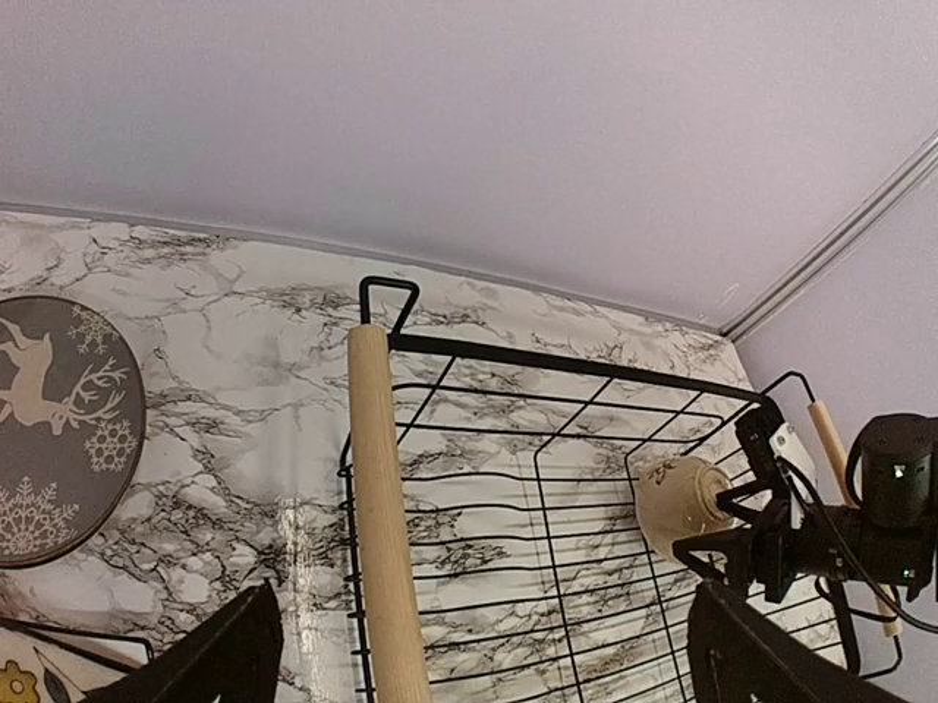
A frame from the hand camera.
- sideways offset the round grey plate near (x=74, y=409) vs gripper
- Left by 29.8 cm.
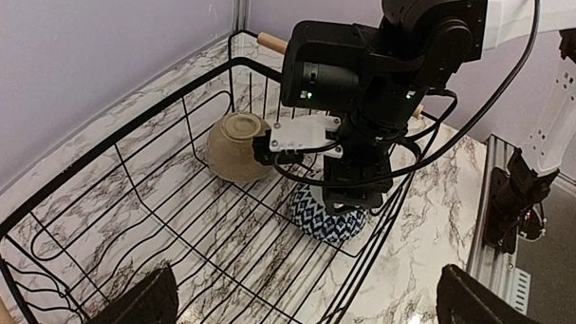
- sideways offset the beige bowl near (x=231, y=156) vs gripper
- Left by 10.4 cm.
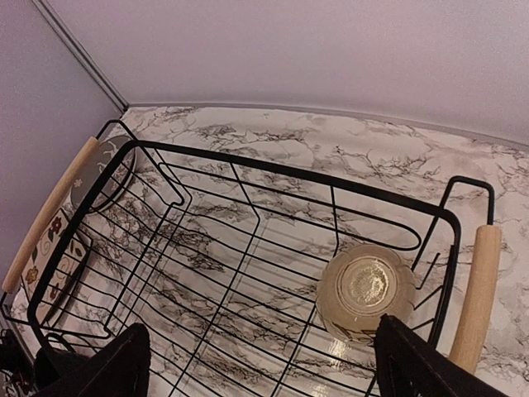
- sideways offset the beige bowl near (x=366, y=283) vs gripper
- Right by 10.2 cm.
